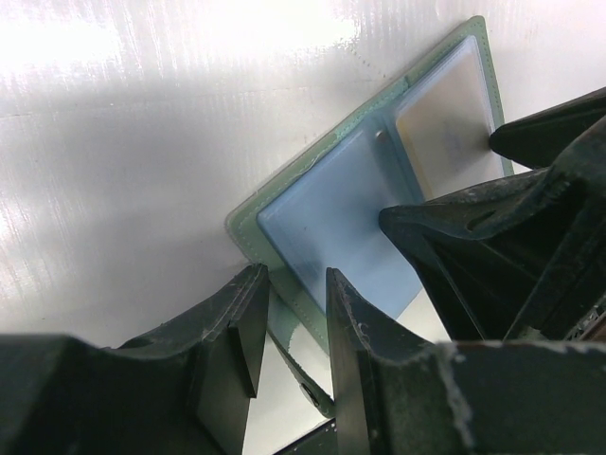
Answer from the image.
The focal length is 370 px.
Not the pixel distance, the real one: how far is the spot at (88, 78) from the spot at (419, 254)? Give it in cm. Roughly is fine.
Roughly 13 cm
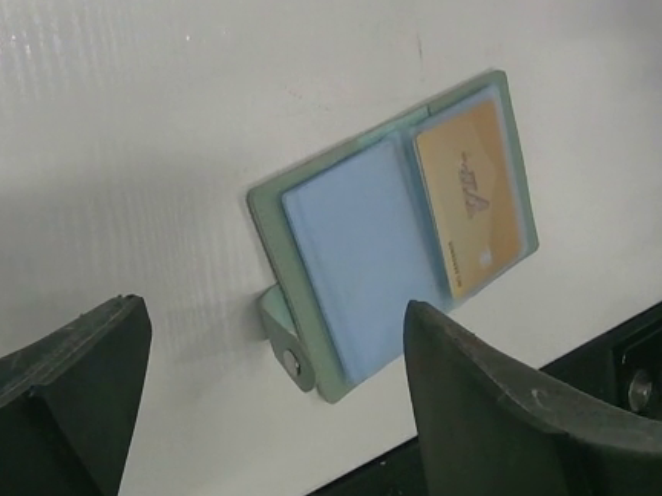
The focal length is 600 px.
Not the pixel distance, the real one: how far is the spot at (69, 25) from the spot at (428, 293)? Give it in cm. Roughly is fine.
Roughly 19 cm
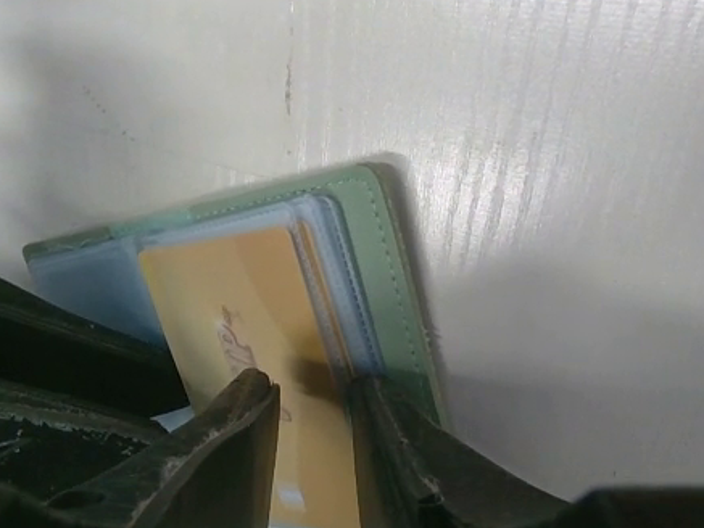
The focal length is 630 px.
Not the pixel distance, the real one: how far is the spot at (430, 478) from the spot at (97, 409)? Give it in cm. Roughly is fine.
Roughly 10 cm
